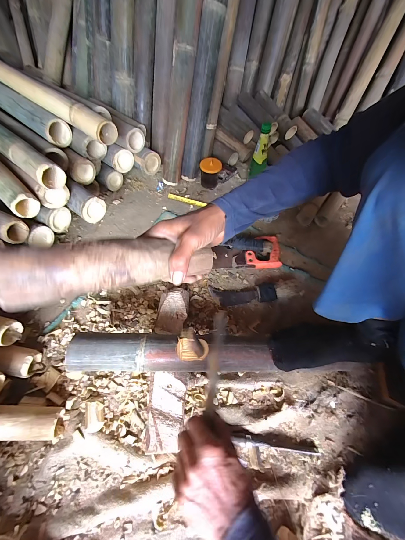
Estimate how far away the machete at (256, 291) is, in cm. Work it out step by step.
Endpoints: (212, 297), (302, 289)
Real size ~ 24.7 cm
Size in pixels = sqrt((302 - 212)**2 + (297 - 289)**2) = 90 px
Focal length ~ 220 px
Distance from the camera = focal length * real size / size in pixels = 220 * 24.7 / 90 = 60.4 cm
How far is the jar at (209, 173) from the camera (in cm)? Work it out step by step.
Endpoints: (211, 156), (211, 189)
Real size ~ 12.5 cm
Size in pixels = 189 - 156 = 33 px
Distance from the camera = focal length * real size / size in pixels = 220 * 12.5 / 33 = 83.3 cm
